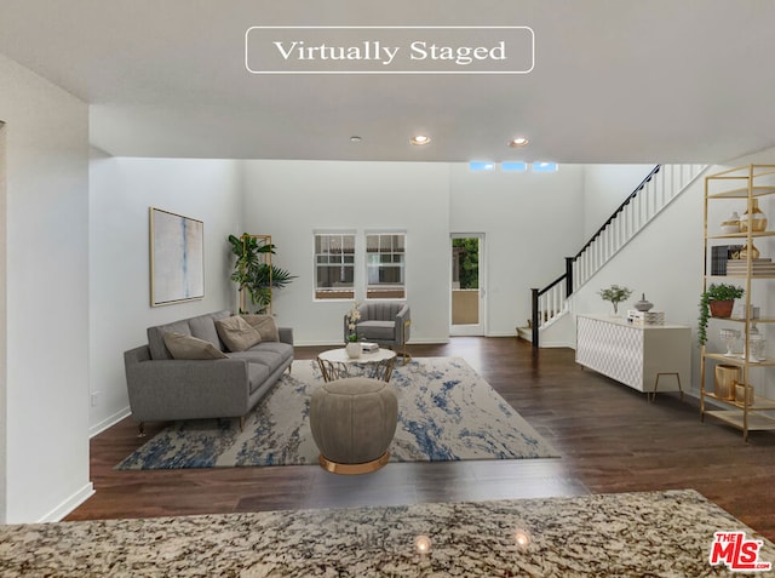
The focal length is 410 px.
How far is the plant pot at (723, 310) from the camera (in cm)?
371.5
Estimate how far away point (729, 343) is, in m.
3.727
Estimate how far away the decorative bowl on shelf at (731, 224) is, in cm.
372.7
